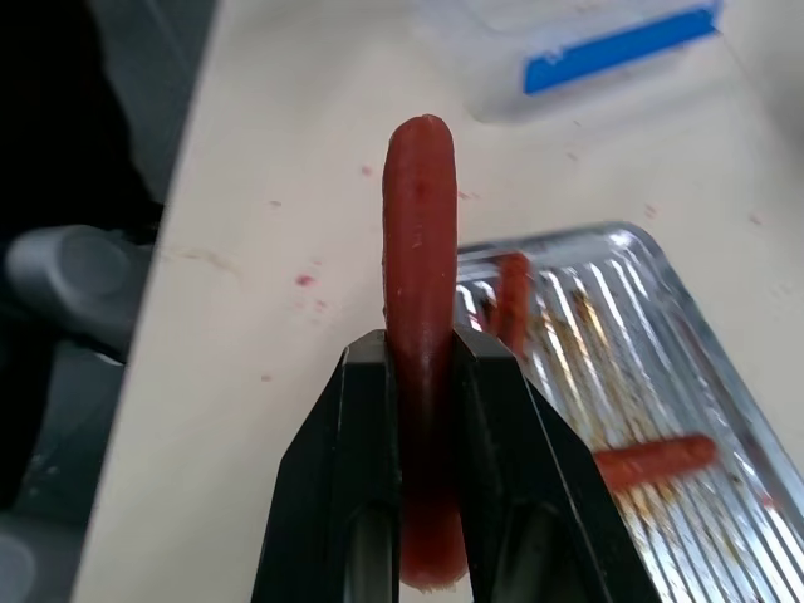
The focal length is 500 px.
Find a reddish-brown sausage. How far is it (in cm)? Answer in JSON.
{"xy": [662, 459], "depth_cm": 19.8}
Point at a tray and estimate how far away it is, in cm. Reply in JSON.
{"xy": [626, 357], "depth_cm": 23.5}
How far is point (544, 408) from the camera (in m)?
0.069
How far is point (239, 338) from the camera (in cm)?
25.0
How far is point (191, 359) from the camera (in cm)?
24.3
